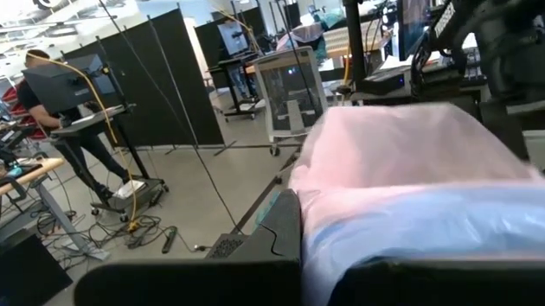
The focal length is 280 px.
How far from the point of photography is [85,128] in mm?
2271

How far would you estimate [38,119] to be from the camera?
222.5cm

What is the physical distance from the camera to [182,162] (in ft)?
11.579

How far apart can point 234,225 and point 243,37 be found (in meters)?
2.626

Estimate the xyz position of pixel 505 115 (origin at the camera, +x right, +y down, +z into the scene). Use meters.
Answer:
(0.245, -0.040, 0.290)

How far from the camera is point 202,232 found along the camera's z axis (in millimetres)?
2190

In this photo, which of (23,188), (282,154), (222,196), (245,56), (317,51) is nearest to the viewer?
(23,188)

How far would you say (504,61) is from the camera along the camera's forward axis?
0.293 meters

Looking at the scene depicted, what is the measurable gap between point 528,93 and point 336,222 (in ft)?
1.089

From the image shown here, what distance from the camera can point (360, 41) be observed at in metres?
1.063

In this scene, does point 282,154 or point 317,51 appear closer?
point 317,51

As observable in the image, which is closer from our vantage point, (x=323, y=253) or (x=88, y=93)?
(x=323, y=253)

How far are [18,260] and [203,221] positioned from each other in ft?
3.911

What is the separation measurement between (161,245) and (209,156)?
1469 mm

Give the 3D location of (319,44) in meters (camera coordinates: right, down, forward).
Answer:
(0.368, -0.848, 2.192)

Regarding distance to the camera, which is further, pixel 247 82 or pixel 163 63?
pixel 247 82

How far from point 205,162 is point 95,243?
1.375m

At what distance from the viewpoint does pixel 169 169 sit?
134.39 inches

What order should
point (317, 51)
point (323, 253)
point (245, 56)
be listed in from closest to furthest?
point (323, 253) → point (317, 51) → point (245, 56)

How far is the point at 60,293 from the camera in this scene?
6.497ft

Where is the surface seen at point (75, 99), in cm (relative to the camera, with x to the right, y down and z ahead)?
(-160.0, -43.2, 227.3)

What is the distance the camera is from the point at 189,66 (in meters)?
3.230

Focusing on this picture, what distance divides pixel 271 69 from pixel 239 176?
1161 mm
